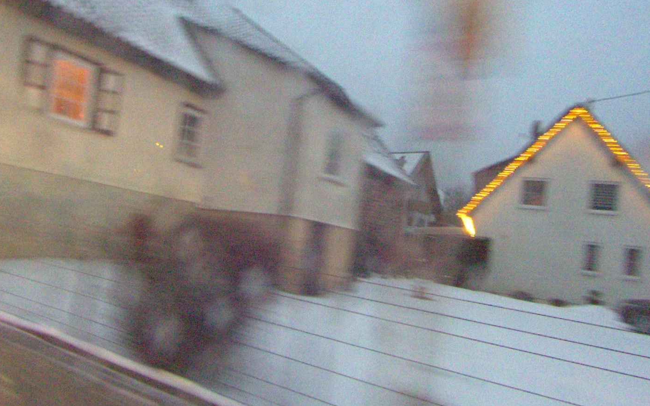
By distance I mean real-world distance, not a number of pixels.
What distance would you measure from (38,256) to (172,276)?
19.8ft

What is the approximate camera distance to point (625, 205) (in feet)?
68.5

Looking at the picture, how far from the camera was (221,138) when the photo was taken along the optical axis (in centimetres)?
1152

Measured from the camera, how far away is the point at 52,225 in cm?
844

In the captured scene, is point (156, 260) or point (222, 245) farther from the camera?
point (156, 260)

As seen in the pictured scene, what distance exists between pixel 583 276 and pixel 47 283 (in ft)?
69.8

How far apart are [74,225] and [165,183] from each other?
2.39 metres

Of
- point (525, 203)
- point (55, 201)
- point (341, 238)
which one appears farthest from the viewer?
point (525, 203)

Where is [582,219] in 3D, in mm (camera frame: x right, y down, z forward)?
(11443, 751, 21290)

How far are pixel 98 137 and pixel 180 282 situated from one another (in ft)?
22.1

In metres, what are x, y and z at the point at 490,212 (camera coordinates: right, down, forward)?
(7.83, 0.47, 22.55)

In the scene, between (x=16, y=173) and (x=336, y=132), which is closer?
(x=16, y=173)

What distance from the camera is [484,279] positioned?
2015cm

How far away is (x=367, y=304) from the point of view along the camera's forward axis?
392 inches

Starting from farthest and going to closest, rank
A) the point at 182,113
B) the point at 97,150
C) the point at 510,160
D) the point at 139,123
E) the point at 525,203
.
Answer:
the point at 510,160 → the point at 525,203 → the point at 182,113 → the point at 139,123 → the point at 97,150

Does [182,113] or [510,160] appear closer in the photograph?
[182,113]

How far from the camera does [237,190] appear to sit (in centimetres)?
1099

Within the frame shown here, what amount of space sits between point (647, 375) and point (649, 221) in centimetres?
1701

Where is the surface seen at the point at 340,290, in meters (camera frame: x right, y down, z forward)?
(0.40, 2.23, 12.10)

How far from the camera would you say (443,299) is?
268 centimetres

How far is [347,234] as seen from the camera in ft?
40.6

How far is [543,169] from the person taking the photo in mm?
22066

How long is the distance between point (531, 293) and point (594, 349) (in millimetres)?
14609
